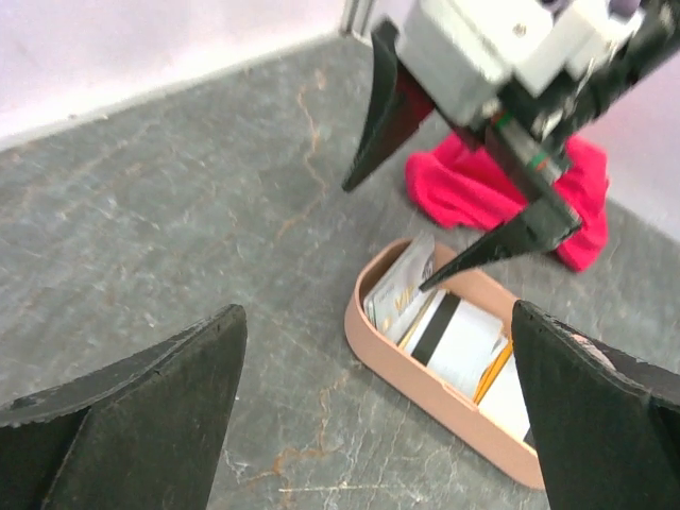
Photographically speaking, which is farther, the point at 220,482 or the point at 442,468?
the point at 442,468

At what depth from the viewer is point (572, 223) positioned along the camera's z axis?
187 millimetres

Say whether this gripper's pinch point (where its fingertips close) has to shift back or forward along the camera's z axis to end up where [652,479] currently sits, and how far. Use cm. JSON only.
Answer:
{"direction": "back", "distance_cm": 8.2}

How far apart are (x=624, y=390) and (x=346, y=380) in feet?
0.78

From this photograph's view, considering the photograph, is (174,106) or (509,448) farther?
(174,106)

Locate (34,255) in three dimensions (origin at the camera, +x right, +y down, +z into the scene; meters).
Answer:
(-0.191, 0.000, 0.306)

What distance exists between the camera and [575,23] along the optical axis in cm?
12.6

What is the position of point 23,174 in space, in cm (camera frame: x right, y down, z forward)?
(-22.2, -5.7, 34.4)

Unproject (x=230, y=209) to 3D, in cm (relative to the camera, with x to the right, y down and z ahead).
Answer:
(-8.5, -3.5, 37.0)

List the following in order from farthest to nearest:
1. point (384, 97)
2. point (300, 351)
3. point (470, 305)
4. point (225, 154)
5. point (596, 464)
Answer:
1. point (225, 154)
2. point (470, 305)
3. point (300, 351)
4. point (384, 97)
5. point (596, 464)

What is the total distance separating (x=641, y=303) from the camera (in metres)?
0.42

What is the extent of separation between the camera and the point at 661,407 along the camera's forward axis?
0.07 m

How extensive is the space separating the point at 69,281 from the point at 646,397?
0.32m

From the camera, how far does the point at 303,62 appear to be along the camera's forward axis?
1.785 ft

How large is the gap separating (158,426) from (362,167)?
0.732 feet

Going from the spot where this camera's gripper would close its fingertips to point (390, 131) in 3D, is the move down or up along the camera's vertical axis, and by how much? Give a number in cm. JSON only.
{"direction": "up", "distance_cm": 9.2}

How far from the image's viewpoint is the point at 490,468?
28.4 cm

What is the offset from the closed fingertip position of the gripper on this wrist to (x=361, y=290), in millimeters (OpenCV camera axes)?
(3, 4, 154)

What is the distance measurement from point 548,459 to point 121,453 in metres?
0.10

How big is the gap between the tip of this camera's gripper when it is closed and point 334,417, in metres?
0.16

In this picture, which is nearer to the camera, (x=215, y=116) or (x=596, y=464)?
(x=596, y=464)

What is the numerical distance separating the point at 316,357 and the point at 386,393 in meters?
0.05

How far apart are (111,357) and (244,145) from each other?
8.66 inches

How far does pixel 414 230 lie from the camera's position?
0.41m

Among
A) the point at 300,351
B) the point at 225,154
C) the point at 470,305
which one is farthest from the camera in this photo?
the point at 225,154

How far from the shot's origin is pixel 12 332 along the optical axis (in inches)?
10.76

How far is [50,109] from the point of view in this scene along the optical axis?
1.280 ft
